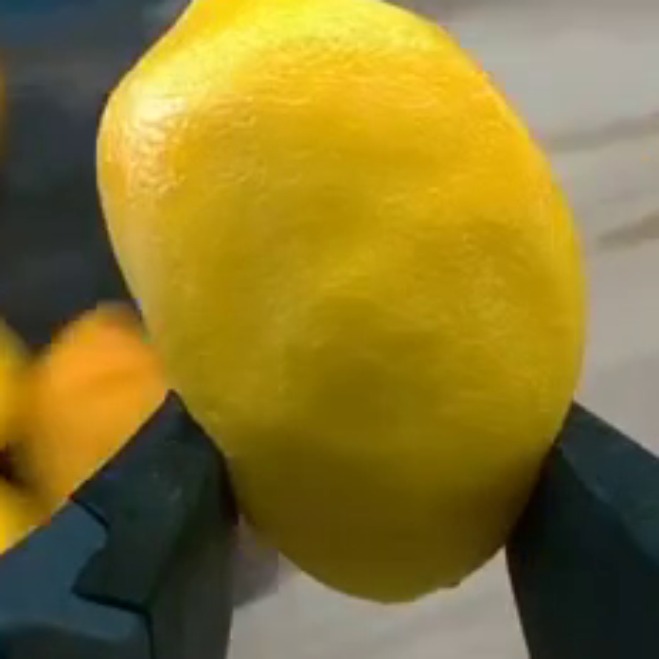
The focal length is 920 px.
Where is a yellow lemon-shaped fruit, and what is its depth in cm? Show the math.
Pixel: (339, 211)
Opposite edges: (165, 371), (543, 161)
Span in pixels = √((543 - 165)² + (371 - 161)²) = 432 px
Physical span ≈ 4.1 cm
Depth = focal length × physical span / span in pixels = 920 × 4.1 / 432 = 8.7 cm
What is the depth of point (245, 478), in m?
0.089
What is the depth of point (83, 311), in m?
0.314
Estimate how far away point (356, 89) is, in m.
0.081
